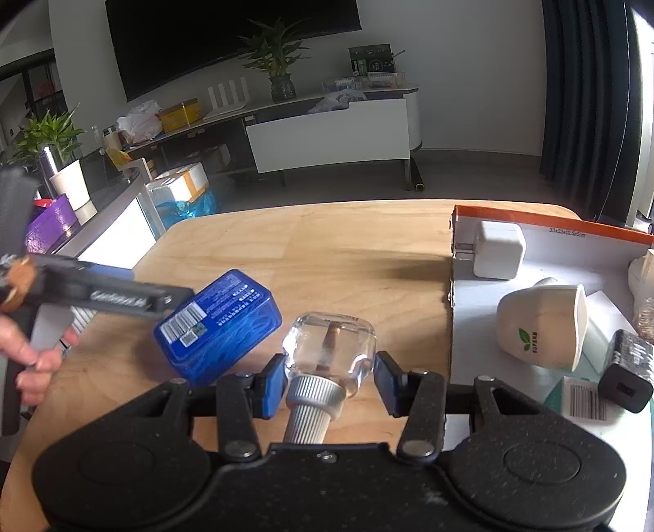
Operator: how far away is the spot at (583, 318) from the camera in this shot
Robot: 12.6 centimeters
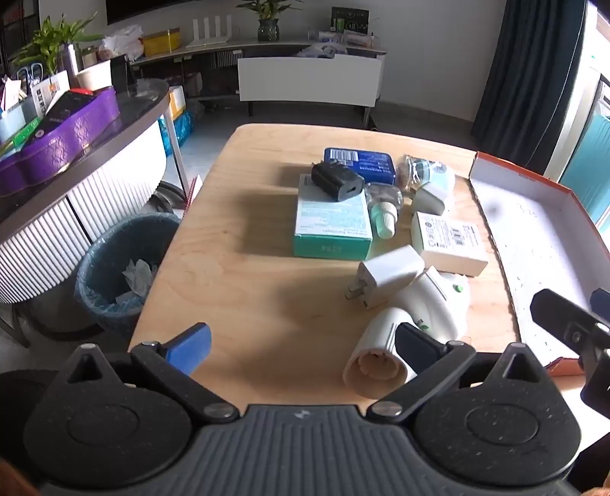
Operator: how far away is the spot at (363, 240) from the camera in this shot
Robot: 24.3 centimeters
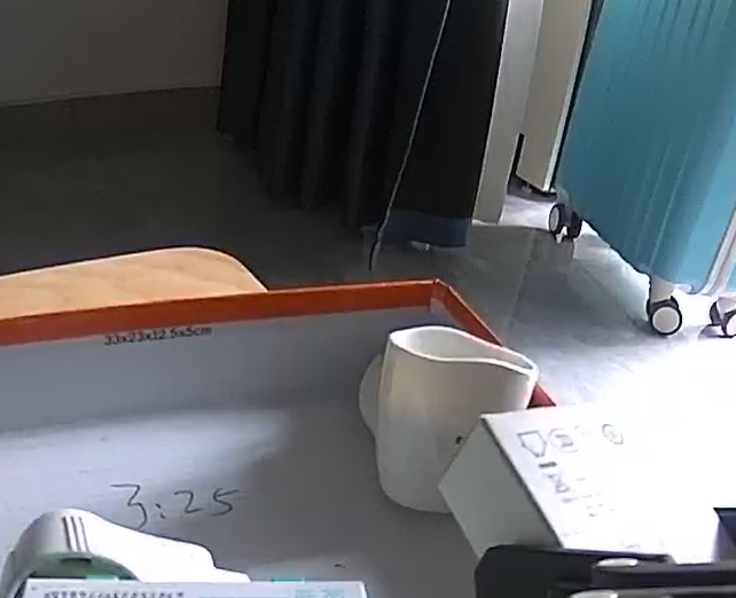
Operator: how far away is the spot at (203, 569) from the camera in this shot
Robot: 19.8 centimeters
